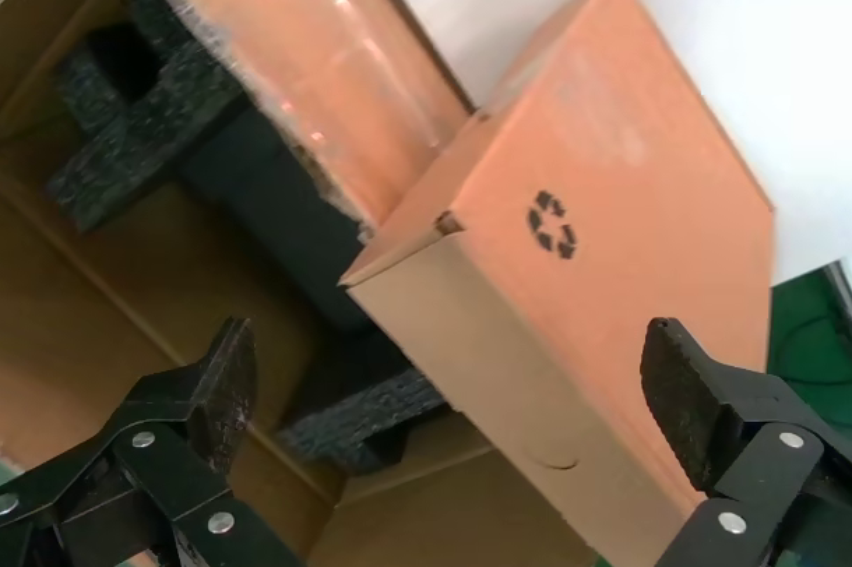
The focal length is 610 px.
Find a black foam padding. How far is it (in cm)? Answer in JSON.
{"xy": [157, 116], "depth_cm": 36.4}
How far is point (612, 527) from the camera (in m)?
0.217
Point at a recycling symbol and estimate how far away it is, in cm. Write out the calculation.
Position in the image: (551, 225)
Endpoints: (538, 194), (562, 258)
Apparent size = sqrt((562 - 538)^2 + (258 - 194)^2) = 68 px
True size: about 2.2 cm
Depth = focal length * true size / apparent size = 610 * 2.2 / 68 = 19.7 cm
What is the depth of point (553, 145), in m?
0.213
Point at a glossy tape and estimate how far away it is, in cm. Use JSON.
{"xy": [326, 59], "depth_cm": 23.8}
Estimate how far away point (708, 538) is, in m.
0.081
